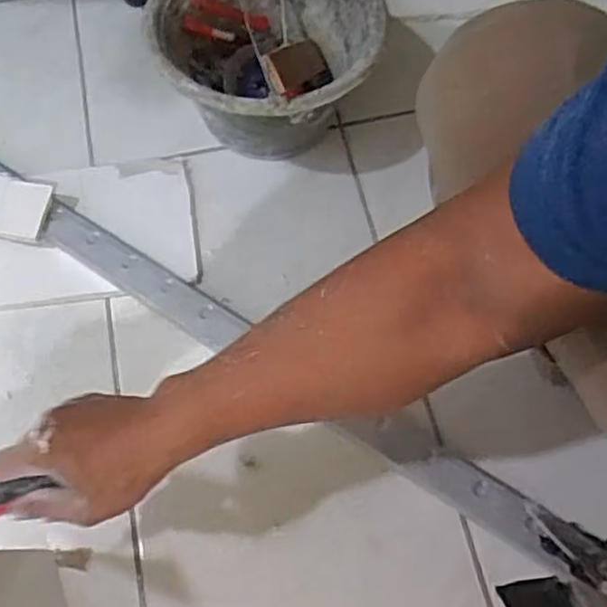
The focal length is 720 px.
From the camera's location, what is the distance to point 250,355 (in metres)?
0.47

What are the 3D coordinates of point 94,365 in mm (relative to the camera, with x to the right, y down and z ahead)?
(-218, 61, 742)

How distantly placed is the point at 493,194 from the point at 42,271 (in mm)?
531

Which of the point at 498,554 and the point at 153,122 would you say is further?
the point at 153,122

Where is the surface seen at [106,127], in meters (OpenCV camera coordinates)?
(-0.235, -0.211, 0.817)

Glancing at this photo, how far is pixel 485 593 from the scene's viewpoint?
2.188 ft

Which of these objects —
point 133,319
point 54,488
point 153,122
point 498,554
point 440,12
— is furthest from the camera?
point 440,12

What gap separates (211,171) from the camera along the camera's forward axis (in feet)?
2.67

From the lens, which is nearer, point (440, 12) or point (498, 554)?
point (498, 554)

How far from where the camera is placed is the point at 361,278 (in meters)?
0.43

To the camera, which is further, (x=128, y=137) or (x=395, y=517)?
(x=128, y=137)

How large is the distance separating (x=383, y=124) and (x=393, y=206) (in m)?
0.11

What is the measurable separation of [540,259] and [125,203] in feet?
1.77

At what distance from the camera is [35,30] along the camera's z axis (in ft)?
2.86

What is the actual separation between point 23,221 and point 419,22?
0.55m

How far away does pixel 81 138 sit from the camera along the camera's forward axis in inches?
31.79

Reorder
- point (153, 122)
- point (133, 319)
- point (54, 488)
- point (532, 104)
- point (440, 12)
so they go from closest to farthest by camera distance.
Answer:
point (532, 104), point (54, 488), point (133, 319), point (153, 122), point (440, 12)

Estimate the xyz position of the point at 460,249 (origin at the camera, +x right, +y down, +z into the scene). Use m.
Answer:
(0.083, -0.031, 0.392)

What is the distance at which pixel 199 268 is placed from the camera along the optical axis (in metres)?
0.77

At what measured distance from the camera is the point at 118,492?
0.49 metres

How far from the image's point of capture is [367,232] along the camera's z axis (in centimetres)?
81.1

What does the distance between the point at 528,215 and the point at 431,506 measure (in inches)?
16.13

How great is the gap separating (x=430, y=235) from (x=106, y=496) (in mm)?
276
